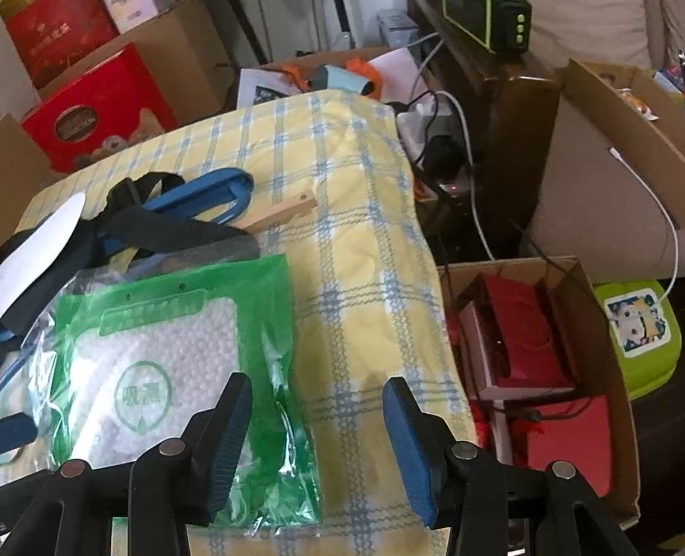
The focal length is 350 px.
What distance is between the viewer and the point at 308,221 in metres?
0.183

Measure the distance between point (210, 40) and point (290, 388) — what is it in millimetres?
802

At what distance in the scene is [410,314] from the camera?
148 mm

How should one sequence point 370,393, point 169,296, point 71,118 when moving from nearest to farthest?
point 370,393 < point 169,296 < point 71,118

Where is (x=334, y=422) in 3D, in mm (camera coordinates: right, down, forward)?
(-3, 56, 126)

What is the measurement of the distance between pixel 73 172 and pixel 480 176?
77.7cm

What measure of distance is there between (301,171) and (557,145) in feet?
1.571

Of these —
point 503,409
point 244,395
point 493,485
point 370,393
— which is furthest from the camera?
point 503,409

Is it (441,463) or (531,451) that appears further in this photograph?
(531,451)

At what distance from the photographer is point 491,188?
15.66 inches

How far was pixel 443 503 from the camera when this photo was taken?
61 millimetres

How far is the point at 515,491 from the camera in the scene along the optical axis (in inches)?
2.45

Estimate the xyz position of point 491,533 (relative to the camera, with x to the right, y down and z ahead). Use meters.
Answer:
(0.030, 0.047, 0.048)

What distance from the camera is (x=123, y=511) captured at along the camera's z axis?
5.4cm

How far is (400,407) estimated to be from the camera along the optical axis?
0.310 feet

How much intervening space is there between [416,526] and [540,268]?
1.297 ft

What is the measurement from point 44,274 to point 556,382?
0.499 meters

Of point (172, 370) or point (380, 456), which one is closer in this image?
point (380, 456)

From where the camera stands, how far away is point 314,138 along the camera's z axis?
227 mm

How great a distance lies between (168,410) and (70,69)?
0.754 m

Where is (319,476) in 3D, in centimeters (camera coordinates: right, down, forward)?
(-0.7, 7.4, 11.4)

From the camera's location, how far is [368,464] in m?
0.115

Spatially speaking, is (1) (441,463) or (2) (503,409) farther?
(2) (503,409)
